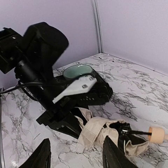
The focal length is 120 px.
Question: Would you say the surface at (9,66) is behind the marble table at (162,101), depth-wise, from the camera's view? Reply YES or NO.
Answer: NO

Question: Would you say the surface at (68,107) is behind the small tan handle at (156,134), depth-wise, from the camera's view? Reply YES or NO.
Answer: YES

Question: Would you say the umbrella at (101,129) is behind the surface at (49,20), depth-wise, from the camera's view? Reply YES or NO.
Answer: NO

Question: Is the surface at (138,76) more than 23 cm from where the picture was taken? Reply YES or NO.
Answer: YES

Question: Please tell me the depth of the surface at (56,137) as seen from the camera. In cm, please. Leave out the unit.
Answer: 30.6

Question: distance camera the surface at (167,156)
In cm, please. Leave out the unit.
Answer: 20.2

